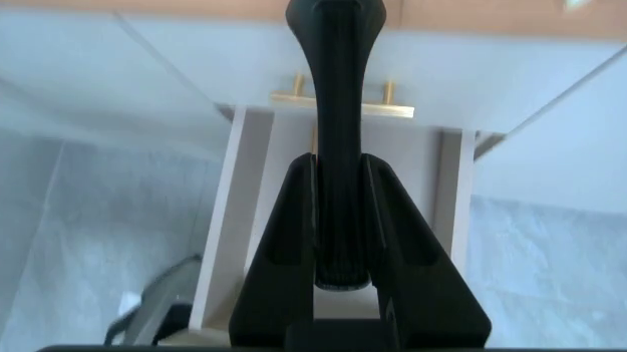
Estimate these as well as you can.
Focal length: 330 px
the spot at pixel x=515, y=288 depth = 0.888 m
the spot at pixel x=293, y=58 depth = 0.338 m
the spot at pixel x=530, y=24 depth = 0.234 m
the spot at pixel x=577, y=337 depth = 0.853 m
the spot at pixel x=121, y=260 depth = 1.095 m
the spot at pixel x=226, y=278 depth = 0.522 m
